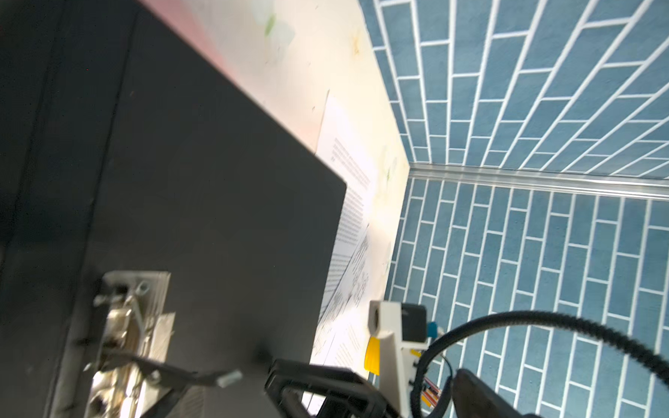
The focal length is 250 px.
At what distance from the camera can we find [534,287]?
61.2 cm

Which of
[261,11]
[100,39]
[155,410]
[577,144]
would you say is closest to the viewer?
[155,410]

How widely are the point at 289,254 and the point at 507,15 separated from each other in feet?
1.103

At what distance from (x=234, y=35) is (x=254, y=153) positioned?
2.39 inches

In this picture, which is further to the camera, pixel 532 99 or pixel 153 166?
pixel 532 99

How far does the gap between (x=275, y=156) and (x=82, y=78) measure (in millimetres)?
109

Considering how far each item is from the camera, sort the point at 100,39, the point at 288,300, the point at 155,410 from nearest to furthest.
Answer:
the point at 155,410
the point at 100,39
the point at 288,300

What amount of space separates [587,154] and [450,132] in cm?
25.9

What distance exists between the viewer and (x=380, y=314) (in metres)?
0.203

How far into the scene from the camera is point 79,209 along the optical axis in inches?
3.55

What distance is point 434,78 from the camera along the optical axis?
41.6cm

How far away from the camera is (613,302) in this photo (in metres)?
0.554

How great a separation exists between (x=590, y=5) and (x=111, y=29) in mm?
397

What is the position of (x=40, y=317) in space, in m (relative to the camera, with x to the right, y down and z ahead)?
(-0.103, 0.035, 0.081)

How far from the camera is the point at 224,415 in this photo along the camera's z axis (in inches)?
6.63

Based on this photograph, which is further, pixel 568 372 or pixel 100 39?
pixel 568 372

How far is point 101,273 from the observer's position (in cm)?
9.7

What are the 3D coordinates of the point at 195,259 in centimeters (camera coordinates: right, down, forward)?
(-7.7, 2.7, 13.5)

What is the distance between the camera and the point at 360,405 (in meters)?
0.184

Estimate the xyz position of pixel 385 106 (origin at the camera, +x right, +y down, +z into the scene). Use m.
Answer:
(0.081, -0.153, 0.428)

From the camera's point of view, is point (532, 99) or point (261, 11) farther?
point (532, 99)

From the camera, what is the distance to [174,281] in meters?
0.125

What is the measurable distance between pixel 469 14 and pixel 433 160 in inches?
17.00
